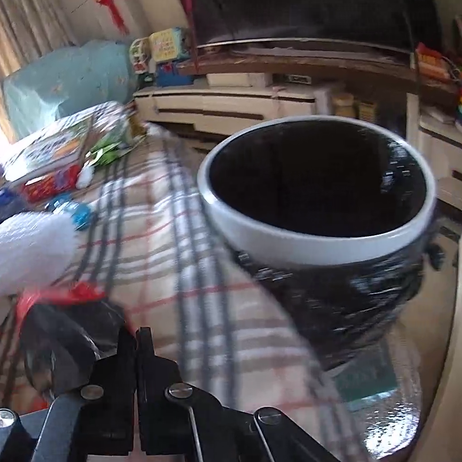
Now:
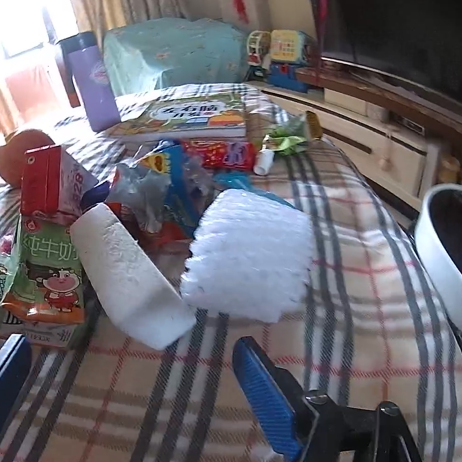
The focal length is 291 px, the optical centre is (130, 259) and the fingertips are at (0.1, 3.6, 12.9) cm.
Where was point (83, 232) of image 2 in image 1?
out of view
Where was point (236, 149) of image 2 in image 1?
[61, 175]
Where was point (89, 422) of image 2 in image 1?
out of view
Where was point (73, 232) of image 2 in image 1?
out of view
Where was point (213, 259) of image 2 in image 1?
out of view
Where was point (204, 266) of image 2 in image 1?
out of view
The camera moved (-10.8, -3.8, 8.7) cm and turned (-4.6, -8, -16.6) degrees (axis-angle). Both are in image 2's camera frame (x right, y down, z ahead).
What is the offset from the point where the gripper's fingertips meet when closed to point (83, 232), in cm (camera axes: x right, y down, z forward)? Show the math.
In image 1: out of view, so can't triangulate
Depth ≈ 16.1 cm
Right of the camera = (x − centre x) × depth ÷ focal length = (83 − 130) × 16.1 ÷ 291 = -2.6 cm
Down from the camera = (y − centre y) × depth ÷ focal length = (232 − 259) × 16.1 ÷ 291 = -1.5 cm
From the fingertips = (right, down, depth) − fingertips = (-2.6, -1.5, 16.1) − (0.1, 3.6, 12.9) = (-2.7, -5.1, 3.2) cm
Would the fingertips close on that exact spot? no
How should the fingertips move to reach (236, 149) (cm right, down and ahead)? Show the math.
In image 1: (61, 175)
Lens distortion: too large to triangulate
Depth ≈ 26.2 cm
Right of the camera ≈ 10.6 cm
Down from the camera ≈ -11.0 cm
From the fingertips = (right, down, depth) − fingertips = (10.6, -11.0, 26.2) − (0.1, 3.6, 12.9) = (10.5, -14.6, 13.3) cm
Would the fingertips close on that exact spot? no
